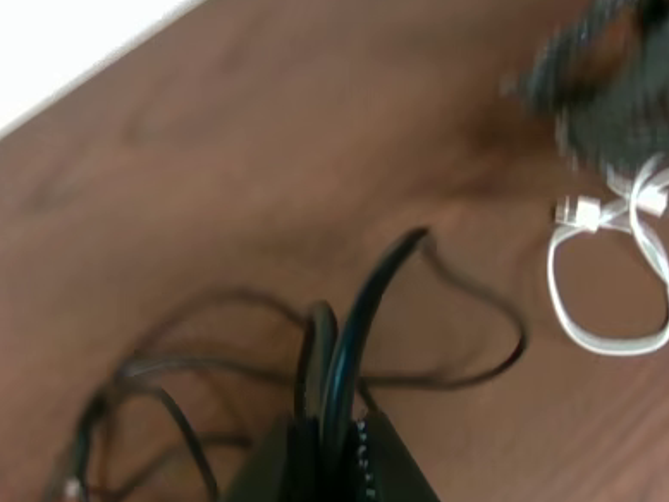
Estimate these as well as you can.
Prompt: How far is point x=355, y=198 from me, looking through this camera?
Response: 39.1 centimeters

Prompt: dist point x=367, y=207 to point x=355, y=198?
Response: 1.2 centimeters

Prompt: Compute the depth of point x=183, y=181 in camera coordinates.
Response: 42.6 centimeters

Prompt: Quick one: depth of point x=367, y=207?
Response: 38.5 centimeters

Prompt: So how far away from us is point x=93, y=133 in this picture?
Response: 47.0 centimeters

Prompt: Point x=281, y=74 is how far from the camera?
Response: 46.4 centimeters

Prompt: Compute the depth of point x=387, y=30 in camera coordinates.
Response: 46.8 centimeters

